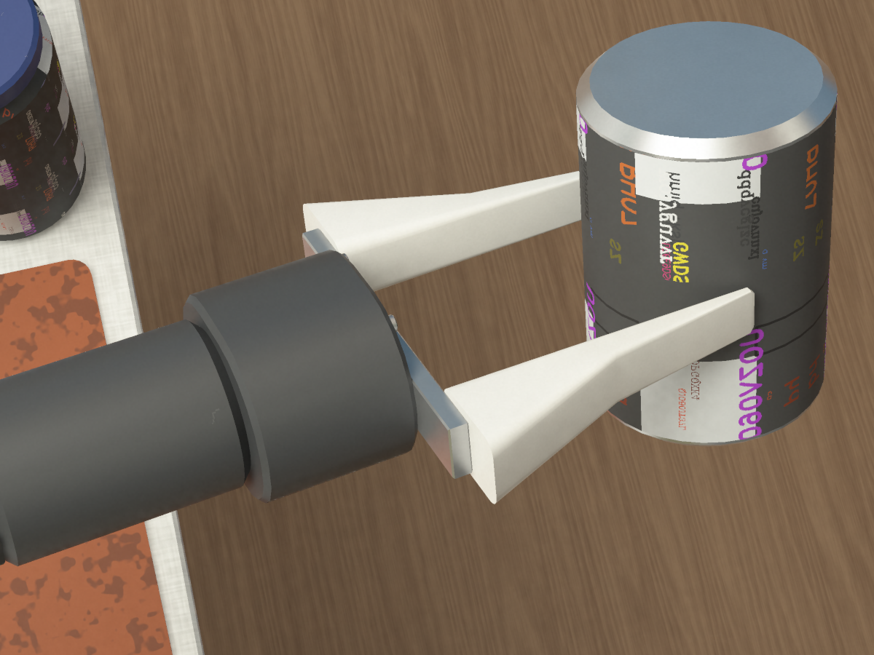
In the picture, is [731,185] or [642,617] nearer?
[731,185]

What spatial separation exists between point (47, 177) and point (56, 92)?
0.179 feet

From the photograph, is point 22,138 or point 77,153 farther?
point 77,153

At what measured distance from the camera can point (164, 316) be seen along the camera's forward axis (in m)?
1.816

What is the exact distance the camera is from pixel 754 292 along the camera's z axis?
1.874ft

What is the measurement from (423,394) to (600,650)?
123.9 centimetres

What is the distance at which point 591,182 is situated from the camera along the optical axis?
22.59 inches

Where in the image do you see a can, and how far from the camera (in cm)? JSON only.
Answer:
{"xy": [711, 216], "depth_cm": 55.4}

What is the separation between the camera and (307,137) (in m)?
1.879

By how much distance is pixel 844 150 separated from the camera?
1.903 metres

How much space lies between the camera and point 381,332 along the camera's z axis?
1.772 ft

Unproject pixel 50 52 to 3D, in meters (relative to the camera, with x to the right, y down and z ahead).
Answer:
(-0.162, -0.115, 0.840)

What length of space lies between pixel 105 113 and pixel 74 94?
915 millimetres

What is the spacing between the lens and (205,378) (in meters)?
0.533

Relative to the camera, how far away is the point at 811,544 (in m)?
1.780

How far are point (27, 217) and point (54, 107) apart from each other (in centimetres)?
7.8

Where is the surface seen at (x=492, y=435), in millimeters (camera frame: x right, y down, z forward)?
(14, 28, 519)

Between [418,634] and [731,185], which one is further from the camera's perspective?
[418,634]
